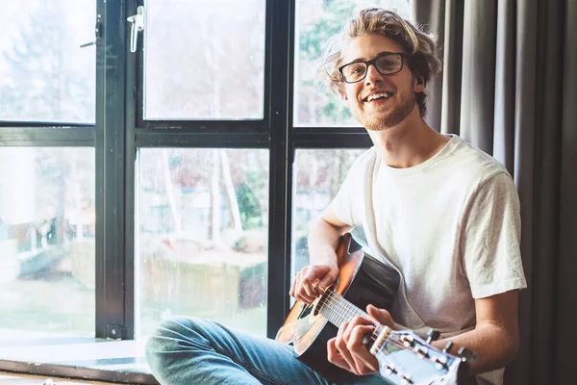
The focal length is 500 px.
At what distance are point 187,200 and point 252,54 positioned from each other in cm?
57

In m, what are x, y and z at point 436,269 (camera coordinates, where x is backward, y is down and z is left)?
(-1.13, 0.18, -0.34)

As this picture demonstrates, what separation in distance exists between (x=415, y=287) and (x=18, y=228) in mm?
1568

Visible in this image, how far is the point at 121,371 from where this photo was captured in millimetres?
1629

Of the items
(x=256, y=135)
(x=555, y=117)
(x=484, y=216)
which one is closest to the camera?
(x=484, y=216)

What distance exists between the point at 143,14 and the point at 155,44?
0.11m

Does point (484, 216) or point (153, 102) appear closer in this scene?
point (484, 216)

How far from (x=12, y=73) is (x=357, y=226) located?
1.42 metres

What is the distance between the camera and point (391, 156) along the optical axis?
4.06 feet

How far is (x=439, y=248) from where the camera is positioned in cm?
113

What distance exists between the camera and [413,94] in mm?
1186

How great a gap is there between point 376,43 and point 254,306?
1.04m

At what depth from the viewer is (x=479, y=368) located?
3.06ft

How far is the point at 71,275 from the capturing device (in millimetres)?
1933

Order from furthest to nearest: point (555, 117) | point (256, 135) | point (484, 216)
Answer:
point (256, 135)
point (555, 117)
point (484, 216)

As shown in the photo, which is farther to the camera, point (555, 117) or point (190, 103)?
point (190, 103)

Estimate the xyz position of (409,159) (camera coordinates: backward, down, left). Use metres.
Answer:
(-1.21, -0.08, -0.29)

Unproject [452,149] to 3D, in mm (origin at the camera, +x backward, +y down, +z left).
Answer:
(-1142, -98, -376)

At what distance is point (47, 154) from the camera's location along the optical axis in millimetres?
1884

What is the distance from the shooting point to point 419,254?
45.8 inches

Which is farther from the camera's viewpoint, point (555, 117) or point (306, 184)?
point (306, 184)

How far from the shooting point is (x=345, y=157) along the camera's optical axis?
5.46ft

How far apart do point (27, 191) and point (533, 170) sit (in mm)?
1761
